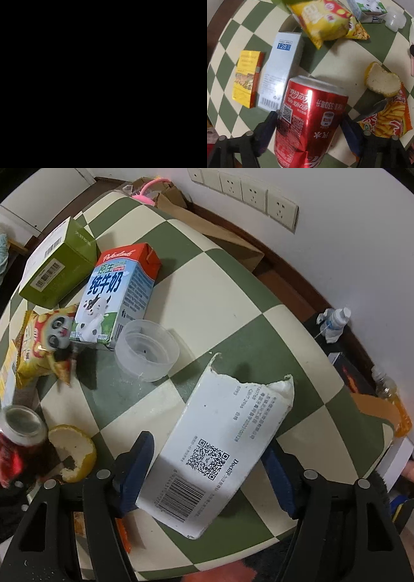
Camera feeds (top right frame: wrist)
camera to the can located at (310, 122) longer than camera to the table located at (334, 57)? Answer yes or no. -> no
How far into the scene is the spot at pixel (260, 37), counting from the camera (inches)? -> ~6.4 in
Between the spot at pixel (328, 64) and the table located at (334, 57), how far is it (inches)? -> ~0.5 in
What's the depth of the spot at pixel (222, 101) in this frame (inches)? -> ~7.3 in
